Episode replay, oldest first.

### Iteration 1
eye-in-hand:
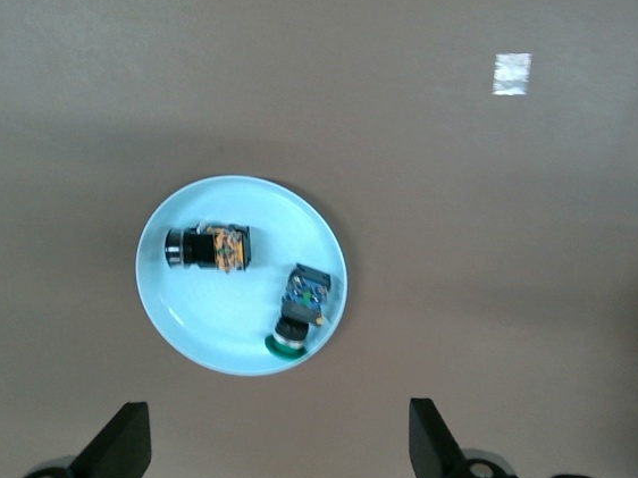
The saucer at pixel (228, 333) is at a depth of 16.2 inches.

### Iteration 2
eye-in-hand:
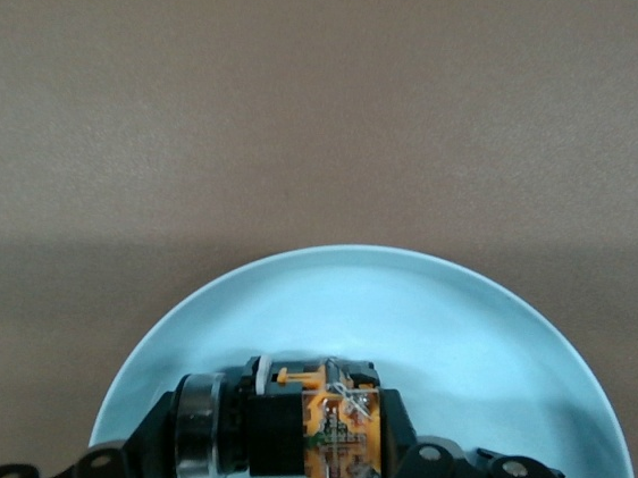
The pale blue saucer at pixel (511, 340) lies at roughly 6.0 inches from the camera.
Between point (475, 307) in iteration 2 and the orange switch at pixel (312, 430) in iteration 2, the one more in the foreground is the orange switch at pixel (312, 430) in iteration 2.
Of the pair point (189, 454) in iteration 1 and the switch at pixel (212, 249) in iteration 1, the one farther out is point (189, 454) in iteration 1.
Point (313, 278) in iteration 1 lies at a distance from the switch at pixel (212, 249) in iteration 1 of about 3.4 inches.
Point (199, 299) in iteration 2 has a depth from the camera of 5.7 inches.
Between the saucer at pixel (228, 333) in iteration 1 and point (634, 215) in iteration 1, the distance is 14.3 inches.
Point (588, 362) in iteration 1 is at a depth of 15.9 inches.
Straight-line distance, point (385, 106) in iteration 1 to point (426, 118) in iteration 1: 1.3 inches.
